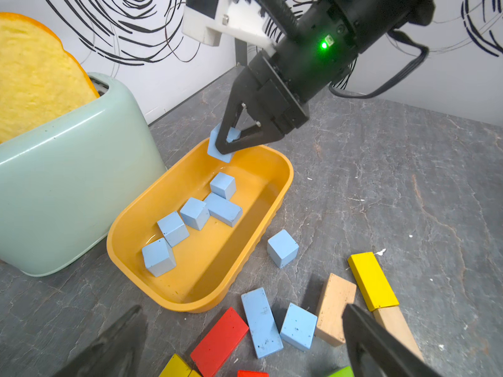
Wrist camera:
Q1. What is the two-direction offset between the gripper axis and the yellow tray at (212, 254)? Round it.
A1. Left by 2 in and down by 5 in.

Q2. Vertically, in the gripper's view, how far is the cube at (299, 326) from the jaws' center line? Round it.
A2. Down by 5 in.

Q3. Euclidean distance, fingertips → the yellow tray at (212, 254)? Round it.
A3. About 8 in.

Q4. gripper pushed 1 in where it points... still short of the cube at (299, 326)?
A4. Yes.

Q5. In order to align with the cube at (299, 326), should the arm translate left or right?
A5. Right.

